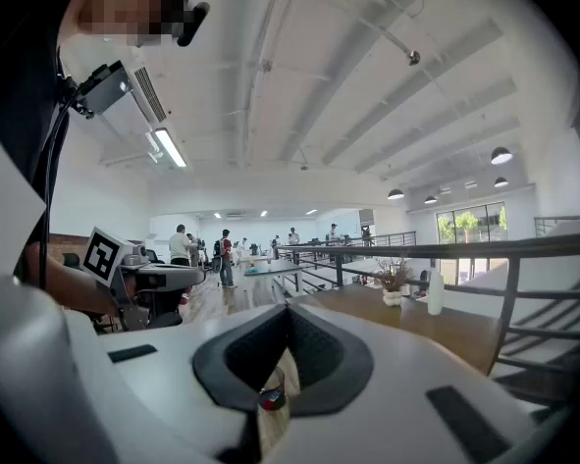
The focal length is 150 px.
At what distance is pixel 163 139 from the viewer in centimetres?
166.4

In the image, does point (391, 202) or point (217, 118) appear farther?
point (391, 202)

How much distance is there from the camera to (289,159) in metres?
4.081

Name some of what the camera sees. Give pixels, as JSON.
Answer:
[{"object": "table", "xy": [431, 329]}, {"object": "bin", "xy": [272, 392]}]

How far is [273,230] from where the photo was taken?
5587 mm

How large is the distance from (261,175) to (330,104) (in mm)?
2627

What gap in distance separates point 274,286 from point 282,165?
360.2 centimetres

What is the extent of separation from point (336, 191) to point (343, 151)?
142.1cm

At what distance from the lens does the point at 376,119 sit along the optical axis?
2632 millimetres

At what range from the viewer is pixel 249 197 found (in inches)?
161.33

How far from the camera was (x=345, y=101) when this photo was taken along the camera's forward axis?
2.347m

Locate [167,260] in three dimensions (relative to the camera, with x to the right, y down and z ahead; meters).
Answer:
(-3.853, 0.893, 3.796)

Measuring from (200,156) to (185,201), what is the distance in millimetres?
1294

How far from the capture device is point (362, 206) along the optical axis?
5.294m

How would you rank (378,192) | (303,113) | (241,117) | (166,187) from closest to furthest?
(241,117)
(303,113)
(166,187)
(378,192)

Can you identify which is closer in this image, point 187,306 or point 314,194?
point 187,306

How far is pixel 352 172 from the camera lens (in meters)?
5.219

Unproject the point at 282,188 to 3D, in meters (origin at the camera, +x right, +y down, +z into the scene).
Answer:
(-0.237, -1.321, 4.402)
